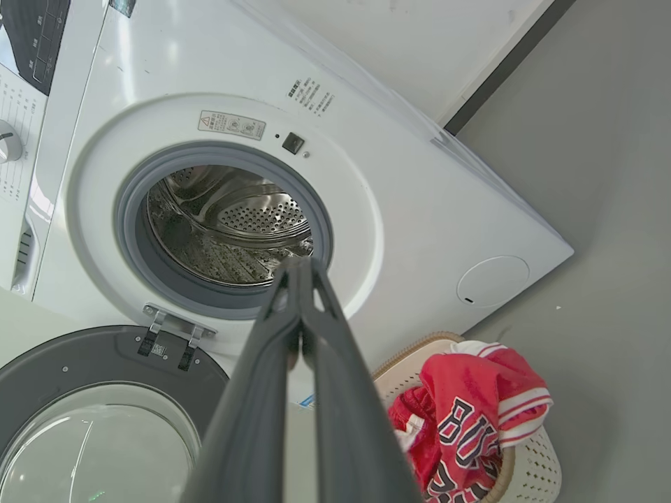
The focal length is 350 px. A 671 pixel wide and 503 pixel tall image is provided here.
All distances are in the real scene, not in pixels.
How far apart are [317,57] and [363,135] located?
0.331 ft

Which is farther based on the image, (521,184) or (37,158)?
(521,184)

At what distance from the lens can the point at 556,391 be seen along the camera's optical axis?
1.748ft

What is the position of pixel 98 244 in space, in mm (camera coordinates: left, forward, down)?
(383, 515, -11)

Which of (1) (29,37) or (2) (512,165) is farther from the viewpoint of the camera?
(2) (512,165)

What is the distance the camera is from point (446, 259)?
554 millimetres

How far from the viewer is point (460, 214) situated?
50.6 centimetres

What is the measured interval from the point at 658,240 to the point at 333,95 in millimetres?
497

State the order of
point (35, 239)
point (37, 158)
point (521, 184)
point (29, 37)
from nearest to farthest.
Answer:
point (29, 37)
point (37, 158)
point (35, 239)
point (521, 184)

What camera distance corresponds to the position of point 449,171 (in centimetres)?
46.2

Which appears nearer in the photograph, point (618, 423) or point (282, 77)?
point (282, 77)

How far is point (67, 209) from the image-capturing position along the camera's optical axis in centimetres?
45.3

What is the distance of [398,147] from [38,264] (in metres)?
0.580

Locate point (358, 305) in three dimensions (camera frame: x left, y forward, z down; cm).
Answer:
(-3.9, 60.3, 9.3)

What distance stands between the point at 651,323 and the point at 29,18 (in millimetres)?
837

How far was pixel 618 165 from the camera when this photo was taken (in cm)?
61.2

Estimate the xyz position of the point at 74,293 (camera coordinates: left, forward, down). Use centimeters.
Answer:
(44.9, 54.0, 7.2)

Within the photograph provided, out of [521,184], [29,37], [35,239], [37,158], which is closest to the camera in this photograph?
[29,37]

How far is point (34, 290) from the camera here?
1.721 ft

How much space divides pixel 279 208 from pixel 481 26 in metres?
0.692

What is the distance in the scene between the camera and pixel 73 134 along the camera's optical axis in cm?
39.3

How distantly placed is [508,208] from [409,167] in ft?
0.536

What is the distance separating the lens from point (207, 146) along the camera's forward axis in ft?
1.432
